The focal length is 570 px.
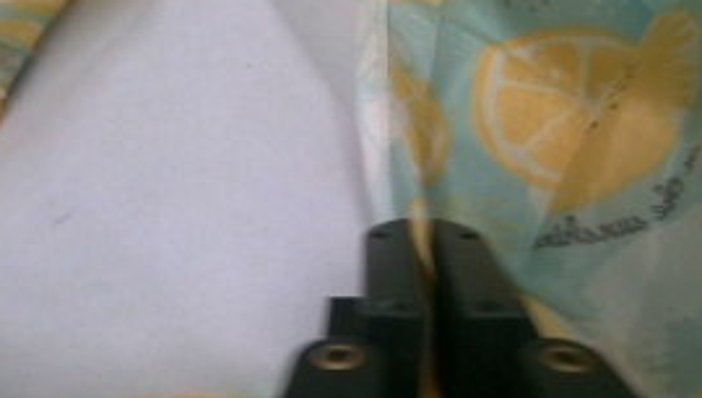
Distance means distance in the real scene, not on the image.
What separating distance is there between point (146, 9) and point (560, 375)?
0.137 metres

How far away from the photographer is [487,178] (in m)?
0.107

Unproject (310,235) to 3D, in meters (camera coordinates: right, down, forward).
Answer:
(-0.007, 0.007, 0.102)

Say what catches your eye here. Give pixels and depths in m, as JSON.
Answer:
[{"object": "bag", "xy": [591, 146], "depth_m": 0.109}]

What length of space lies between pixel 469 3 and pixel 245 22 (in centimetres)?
5.7

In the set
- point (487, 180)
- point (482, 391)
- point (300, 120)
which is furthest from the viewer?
point (300, 120)

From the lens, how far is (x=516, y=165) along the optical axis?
0.108 m

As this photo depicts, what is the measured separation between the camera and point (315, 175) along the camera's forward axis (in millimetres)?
110

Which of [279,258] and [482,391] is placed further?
[279,258]

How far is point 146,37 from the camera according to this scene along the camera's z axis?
0.147 meters

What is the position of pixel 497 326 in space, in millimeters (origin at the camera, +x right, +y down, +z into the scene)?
(19, 16, 72)

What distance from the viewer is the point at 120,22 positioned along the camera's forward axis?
0.151m

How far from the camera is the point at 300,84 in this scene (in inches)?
5.41

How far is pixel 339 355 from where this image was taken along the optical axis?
69 mm

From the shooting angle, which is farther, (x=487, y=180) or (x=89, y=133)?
(x=89, y=133)

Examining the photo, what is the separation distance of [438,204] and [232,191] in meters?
0.048

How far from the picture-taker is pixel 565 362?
0.067m
